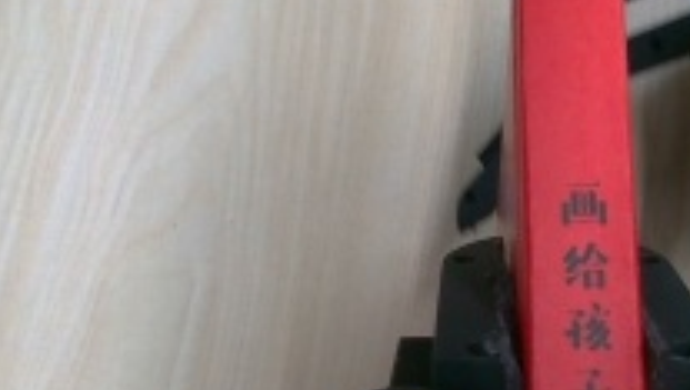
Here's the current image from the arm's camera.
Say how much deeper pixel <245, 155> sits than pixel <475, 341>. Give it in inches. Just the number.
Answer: 7.2
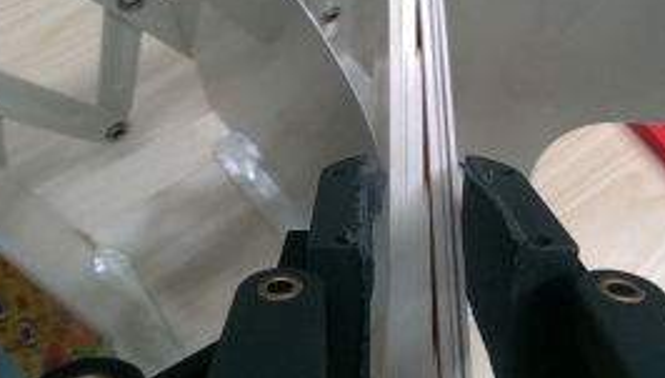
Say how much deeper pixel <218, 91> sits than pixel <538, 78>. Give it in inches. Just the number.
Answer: 1.9
